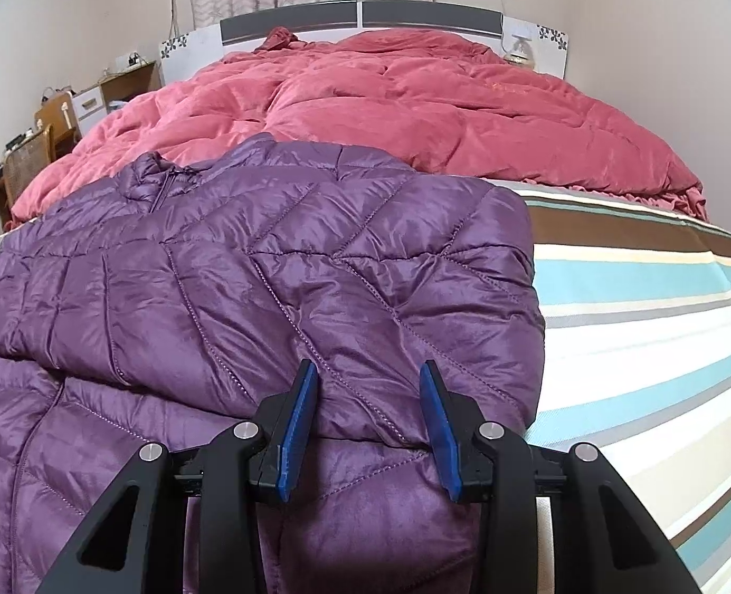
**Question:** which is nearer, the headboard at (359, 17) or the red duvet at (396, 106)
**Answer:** The red duvet is closer.

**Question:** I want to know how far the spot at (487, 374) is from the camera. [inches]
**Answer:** Maybe 4.3 in.

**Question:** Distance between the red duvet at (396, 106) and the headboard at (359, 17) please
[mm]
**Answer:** 1734 mm

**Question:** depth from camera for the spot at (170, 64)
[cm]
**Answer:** 155.2 cm from the camera.

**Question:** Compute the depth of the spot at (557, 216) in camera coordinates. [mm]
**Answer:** I'd say 230 mm.

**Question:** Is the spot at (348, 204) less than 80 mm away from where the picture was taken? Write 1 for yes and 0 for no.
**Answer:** 0

